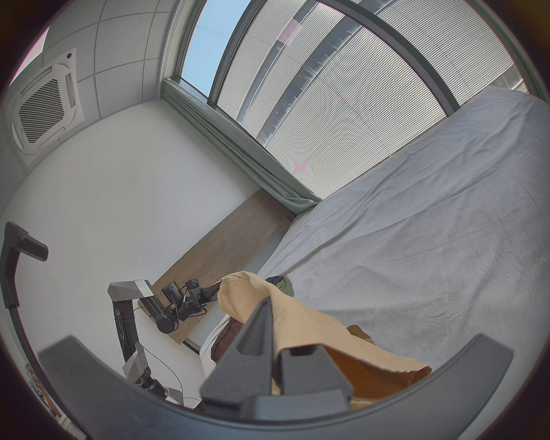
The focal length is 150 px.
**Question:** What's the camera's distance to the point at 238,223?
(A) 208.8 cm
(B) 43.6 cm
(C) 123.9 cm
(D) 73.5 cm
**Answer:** C

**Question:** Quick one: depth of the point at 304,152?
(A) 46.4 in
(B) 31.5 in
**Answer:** A

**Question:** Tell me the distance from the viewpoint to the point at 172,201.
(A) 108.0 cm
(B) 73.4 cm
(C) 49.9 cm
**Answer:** A

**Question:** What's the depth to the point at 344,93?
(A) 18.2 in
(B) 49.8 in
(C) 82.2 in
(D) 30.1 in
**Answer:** D

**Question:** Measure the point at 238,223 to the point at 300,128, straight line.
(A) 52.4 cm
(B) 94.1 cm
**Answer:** B

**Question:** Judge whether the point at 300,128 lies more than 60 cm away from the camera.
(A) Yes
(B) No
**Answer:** A

